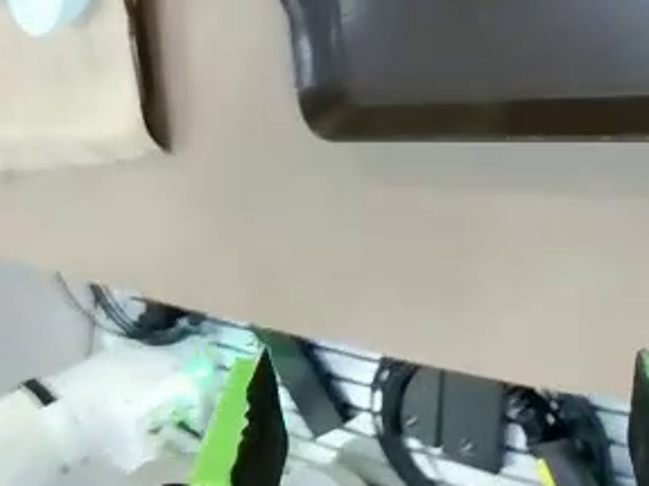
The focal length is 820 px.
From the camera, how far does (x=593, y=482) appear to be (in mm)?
614

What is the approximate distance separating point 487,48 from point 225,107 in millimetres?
237

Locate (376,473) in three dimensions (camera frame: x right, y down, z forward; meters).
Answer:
(0.050, 0.241, 0.835)

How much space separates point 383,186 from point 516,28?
145 millimetres

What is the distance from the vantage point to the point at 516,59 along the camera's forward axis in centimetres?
42.8

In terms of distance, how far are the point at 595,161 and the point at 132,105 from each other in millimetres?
387

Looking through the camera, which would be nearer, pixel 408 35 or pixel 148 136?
pixel 408 35

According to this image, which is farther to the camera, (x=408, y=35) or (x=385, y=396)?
(x=385, y=396)

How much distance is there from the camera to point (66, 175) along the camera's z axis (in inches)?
31.97

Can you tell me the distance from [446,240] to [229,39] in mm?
222

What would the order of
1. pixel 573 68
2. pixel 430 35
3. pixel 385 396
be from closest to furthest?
pixel 573 68, pixel 430 35, pixel 385 396

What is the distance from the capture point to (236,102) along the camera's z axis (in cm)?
59.9

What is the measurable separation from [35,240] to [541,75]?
66.4cm

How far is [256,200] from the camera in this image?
61.3 centimetres

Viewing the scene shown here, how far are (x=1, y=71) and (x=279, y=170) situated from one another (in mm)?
435

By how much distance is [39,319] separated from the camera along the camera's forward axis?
122.86 inches

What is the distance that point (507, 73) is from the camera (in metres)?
0.435

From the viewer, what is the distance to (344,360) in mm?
820

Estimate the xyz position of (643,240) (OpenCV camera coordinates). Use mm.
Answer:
(167, 1, 411)

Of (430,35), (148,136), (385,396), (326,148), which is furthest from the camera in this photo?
(385,396)

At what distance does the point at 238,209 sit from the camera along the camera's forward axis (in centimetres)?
62.9

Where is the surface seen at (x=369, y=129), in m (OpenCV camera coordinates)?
(0.027, -0.068, 0.491)

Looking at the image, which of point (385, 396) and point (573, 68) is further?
point (385, 396)
